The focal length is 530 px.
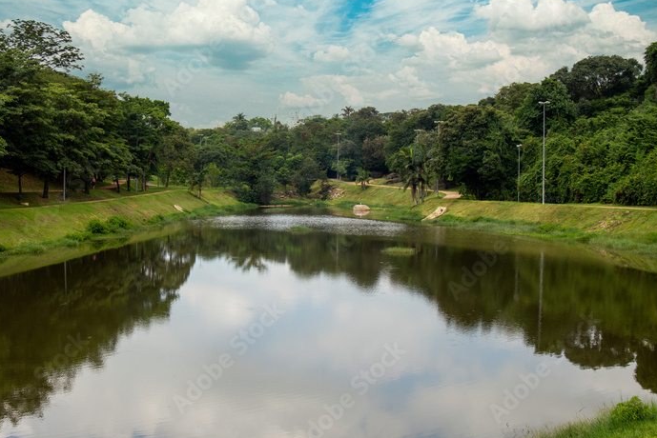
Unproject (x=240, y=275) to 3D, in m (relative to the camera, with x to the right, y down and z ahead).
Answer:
(-4.33, 2.79, 25.78)

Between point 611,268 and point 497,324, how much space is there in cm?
1191

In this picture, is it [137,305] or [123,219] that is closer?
[137,305]

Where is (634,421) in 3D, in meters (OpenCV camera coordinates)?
(5.11, 3.42, 9.47)

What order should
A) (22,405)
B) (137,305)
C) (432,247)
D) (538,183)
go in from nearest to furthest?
(22,405)
(137,305)
(432,247)
(538,183)

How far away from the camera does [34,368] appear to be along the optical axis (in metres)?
11.7

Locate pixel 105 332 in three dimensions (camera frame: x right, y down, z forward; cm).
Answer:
(-656, 335, 1503)

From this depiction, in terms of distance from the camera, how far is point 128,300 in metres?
19.3

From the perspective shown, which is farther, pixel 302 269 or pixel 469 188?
pixel 469 188

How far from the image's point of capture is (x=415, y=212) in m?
61.5

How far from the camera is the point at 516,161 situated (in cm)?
5623

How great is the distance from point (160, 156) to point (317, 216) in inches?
790

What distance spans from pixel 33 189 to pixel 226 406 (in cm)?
4322

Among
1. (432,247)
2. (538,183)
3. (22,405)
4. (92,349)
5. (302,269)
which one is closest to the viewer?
(22,405)

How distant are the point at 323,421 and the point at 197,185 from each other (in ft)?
211

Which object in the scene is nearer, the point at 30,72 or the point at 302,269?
the point at 302,269

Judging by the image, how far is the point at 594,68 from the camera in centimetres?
7262

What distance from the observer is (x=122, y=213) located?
45.9m

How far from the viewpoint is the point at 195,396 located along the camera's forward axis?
10939 mm

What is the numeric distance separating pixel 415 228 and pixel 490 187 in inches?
473

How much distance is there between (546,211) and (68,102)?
3861 cm

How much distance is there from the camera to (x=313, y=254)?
33.2 metres

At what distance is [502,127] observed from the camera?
196 ft
